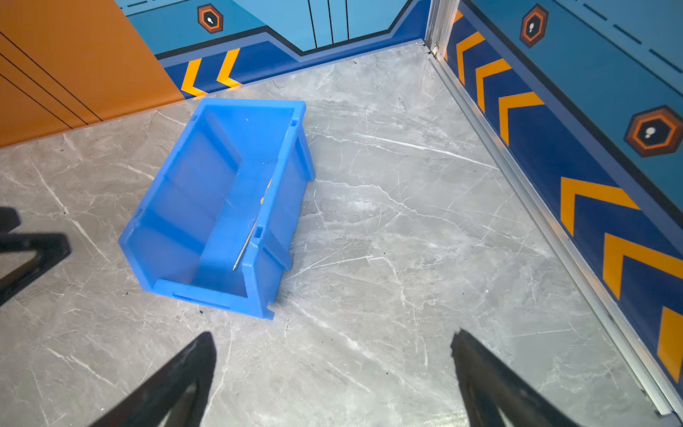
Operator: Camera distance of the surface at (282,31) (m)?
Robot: 0.493 m
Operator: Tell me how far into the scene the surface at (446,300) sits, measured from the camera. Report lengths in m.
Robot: 0.287 m
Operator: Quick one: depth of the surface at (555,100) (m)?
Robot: 0.328 m
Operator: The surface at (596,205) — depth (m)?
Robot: 0.304 m
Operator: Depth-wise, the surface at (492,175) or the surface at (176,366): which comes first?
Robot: the surface at (176,366)
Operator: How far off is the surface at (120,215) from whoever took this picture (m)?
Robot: 0.406 m
